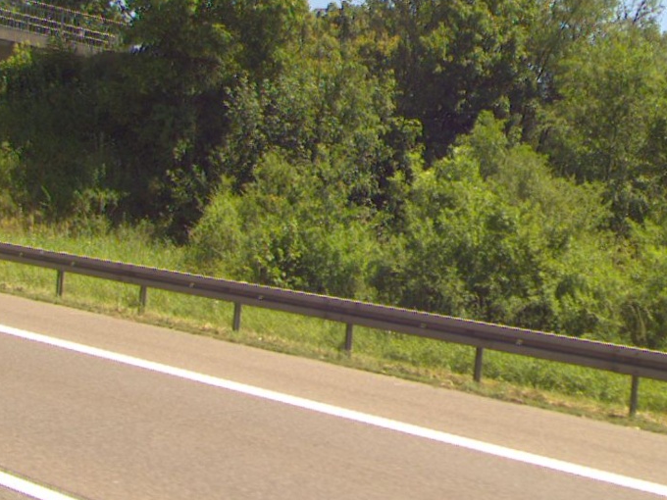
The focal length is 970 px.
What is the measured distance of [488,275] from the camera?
1621 cm

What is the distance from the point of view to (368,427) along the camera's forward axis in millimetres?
8262

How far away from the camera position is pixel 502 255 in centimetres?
1613

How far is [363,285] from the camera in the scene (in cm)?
1764

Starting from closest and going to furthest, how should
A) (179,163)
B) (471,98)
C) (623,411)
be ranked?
1. (623,411)
2. (179,163)
3. (471,98)

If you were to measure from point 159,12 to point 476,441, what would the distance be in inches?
939

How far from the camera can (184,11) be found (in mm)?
29477

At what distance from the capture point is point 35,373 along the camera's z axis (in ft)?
29.7

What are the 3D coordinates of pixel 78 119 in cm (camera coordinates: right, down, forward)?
(-801, -399, 3104)

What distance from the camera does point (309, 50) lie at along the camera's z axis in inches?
1308

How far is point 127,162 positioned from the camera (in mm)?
30455

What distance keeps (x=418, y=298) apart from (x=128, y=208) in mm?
14538

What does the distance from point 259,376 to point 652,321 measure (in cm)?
712

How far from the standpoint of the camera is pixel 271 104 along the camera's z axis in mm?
33899

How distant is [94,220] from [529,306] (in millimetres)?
15988

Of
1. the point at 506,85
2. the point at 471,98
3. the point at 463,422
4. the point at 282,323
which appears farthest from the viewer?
the point at 506,85

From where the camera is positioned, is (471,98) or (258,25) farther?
(471,98)

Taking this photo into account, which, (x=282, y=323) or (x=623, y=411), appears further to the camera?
(x=282, y=323)

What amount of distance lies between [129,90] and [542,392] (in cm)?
2123

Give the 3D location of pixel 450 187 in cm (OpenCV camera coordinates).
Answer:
(200, -102, 1628)

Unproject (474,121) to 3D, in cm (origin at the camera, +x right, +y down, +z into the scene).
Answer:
(508, -445, 3457)

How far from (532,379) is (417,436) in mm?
5748

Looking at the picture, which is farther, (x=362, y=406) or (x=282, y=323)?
(x=282, y=323)
